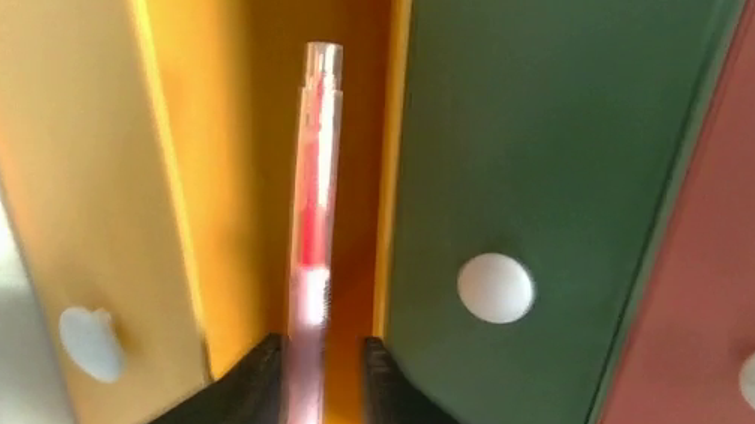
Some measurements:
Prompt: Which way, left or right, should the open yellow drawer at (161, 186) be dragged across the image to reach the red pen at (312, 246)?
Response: right

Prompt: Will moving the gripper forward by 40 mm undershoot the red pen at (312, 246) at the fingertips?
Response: No

